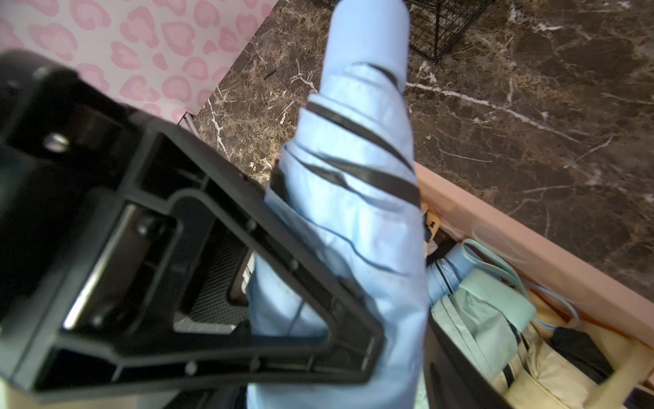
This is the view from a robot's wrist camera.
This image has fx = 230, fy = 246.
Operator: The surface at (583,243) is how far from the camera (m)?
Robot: Around 0.248m.
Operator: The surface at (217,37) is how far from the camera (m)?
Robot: Around 0.608m.
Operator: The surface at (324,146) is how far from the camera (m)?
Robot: Around 0.065m.
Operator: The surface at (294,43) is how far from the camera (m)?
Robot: Around 0.527m.
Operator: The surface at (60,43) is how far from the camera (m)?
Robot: Around 0.467m.
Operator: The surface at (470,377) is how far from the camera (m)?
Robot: Around 0.066m.
